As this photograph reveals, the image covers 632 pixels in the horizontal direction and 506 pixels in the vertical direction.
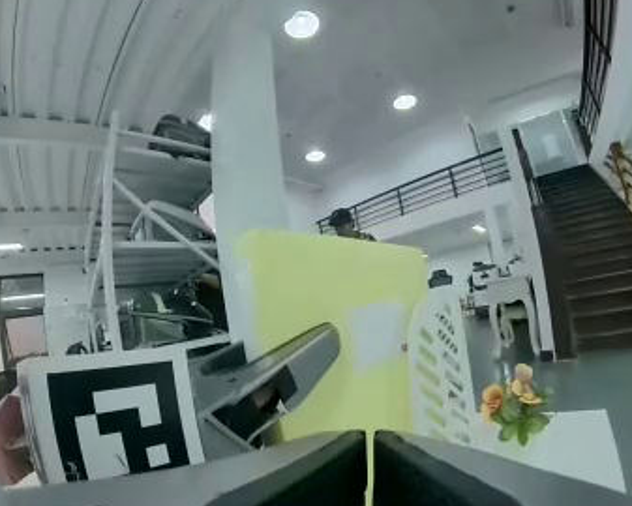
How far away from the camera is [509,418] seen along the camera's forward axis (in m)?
0.300

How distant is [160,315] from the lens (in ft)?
3.633

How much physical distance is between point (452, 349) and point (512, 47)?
7.112 metres

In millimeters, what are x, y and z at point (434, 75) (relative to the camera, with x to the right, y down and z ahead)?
(2426, -4008, 5548)

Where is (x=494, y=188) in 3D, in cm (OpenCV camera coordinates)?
(378.6, -152.3, 543.0)

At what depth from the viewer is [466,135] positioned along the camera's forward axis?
624.4 centimetres

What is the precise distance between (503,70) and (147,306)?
7433 mm

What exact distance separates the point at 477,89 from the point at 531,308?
589.1 centimetres

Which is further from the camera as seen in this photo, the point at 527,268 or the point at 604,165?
the point at 604,165

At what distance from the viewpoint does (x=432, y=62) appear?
519.7 centimetres

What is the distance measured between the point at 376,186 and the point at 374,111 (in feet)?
6.545

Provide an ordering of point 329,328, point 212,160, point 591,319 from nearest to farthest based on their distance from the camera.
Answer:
point 329,328 < point 212,160 < point 591,319

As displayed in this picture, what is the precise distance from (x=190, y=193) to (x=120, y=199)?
40.0 cm

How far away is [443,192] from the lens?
6312mm

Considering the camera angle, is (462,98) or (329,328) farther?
(462,98)

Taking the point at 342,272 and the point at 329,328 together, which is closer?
the point at 329,328

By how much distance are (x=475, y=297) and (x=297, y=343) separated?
5783mm

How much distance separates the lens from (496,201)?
5389 mm

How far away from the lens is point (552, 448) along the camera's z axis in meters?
0.293

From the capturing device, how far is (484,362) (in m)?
2.240

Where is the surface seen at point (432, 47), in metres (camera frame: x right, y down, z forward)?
(2.096, -4.158, 4.822)

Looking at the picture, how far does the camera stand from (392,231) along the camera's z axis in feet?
23.374

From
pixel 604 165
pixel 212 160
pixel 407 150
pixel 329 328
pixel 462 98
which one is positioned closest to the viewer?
pixel 329 328
